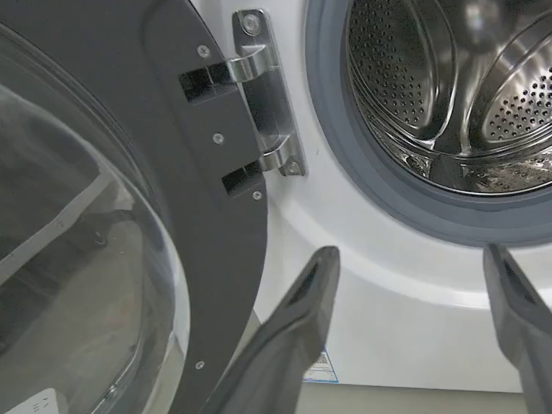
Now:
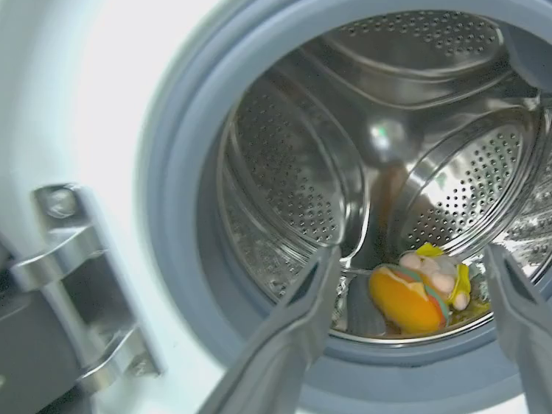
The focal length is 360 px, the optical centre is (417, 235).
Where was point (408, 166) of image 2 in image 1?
[498, 49]
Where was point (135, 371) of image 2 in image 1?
[288, 169]
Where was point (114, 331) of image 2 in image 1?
[276, 134]
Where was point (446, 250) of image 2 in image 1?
[528, 140]
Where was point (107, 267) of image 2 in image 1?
[279, 80]
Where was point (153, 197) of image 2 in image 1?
[313, 23]
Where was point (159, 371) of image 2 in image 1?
[304, 173]
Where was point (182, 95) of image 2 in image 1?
out of view
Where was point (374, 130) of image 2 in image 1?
[470, 8]
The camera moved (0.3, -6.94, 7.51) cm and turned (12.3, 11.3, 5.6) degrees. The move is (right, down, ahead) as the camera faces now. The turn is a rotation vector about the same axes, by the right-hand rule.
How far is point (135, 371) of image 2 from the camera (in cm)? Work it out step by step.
Same point in image 1: (288, 169)
Lens distortion: too large to triangulate
Depth ~ 24.8 cm
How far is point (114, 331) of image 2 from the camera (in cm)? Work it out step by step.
Same point in image 1: (276, 134)
Lens distortion: too large to triangulate
Depth ~ 22.8 cm
